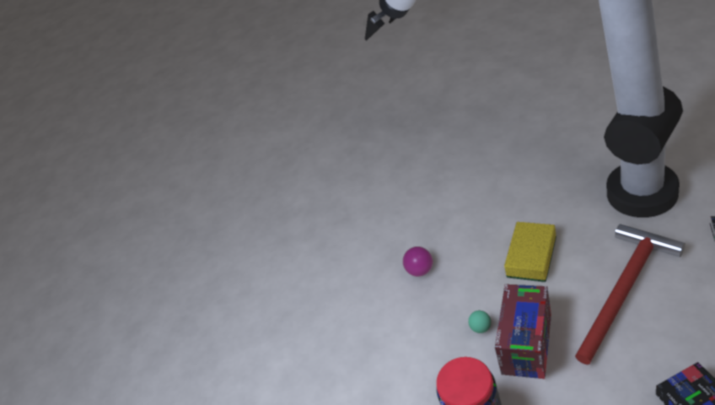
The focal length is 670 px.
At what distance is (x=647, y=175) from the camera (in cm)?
117.0

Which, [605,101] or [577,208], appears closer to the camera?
[577,208]

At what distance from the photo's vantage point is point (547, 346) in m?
1.074

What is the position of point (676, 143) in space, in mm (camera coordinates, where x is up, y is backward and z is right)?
(118, -1319, 632)

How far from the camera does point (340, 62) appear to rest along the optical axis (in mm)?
1885

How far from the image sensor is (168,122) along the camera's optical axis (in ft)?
6.277

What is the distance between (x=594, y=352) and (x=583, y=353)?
0.021 metres

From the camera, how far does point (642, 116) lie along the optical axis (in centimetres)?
108.3

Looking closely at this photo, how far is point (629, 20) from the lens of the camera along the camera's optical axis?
3.221ft

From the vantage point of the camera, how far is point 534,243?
1196 mm

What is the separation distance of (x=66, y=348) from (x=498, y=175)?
97.0 cm

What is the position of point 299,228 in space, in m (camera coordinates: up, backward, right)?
(-0.056, -1.446, -0.125)

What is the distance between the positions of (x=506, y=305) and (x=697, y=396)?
0.293 metres

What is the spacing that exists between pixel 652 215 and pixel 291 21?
134.9 centimetres

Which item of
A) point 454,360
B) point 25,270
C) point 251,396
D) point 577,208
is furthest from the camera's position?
point 25,270

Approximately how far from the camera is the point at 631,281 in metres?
1.101

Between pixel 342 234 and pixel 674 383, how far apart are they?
2.236ft

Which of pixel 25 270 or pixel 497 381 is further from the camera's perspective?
pixel 25 270

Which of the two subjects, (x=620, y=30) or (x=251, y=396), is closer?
(x=620, y=30)

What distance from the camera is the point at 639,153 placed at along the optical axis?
1.117 m

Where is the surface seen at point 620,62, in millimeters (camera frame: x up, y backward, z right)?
(218, -1035, 408)

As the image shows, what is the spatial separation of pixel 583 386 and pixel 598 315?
0.397 feet

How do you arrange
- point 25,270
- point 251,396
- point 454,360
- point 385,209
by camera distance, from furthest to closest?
point 25,270, point 385,209, point 251,396, point 454,360
